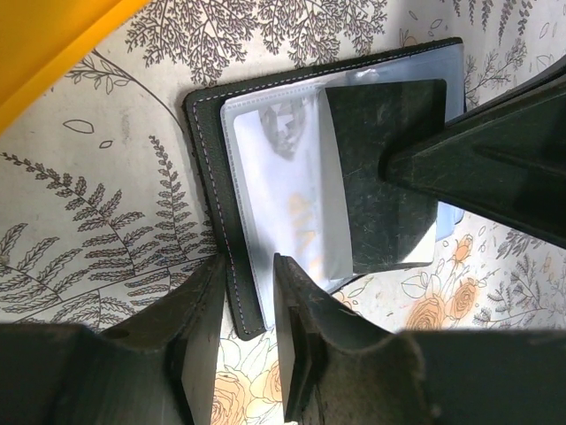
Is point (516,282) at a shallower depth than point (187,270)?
No.
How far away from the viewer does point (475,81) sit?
22.4 centimetres.
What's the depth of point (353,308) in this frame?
20.3 centimetres.
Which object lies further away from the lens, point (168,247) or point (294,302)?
Point (168,247).
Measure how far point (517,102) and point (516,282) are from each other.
21.6 centimetres.
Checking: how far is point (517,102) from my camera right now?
14.2 centimetres.
